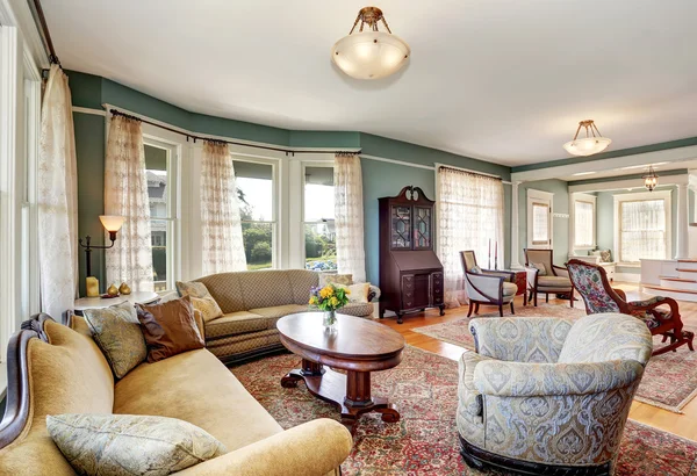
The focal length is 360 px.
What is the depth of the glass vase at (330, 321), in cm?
275.0
